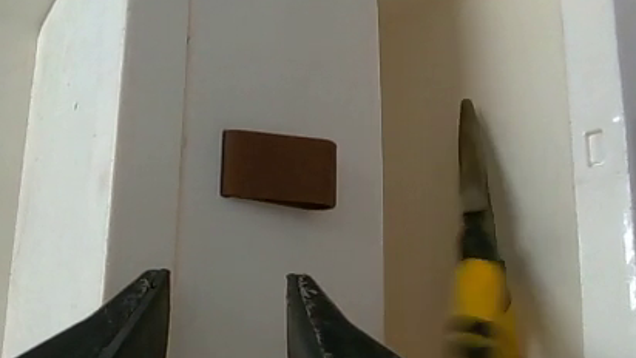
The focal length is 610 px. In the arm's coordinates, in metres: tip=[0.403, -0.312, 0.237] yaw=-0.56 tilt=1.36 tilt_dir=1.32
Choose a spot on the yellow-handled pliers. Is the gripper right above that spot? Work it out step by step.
Yellow-handled pliers: pixel (480, 289)
Where the gripper would land: (541, 327)
Error right in the image ≈ -0.009 m
Error up in the image ≈ 0.014 m
Image right, in the arm's axes = (cos(yaw), sin(yaw)) = (cos(-0.56), sin(-0.56)) = (0.847, -0.531)
Image up, in the arm's axes = (-sin(yaw), cos(yaw)) = (0.531, 0.847)
Move = error right × image right + error up × image up = -0.009 × (0.847, -0.531) + 0.014 × (0.531, 0.847) = (0.000, 0.017) m
Target = tip + move = (0.403, -0.312) + (0.000, 0.017) = (0.403, -0.295) m
Length of the move = √(0.000² + 0.017²) = 0.017 m
Lined up (within 0.02 m)? 0.017 < 0.02, so yes
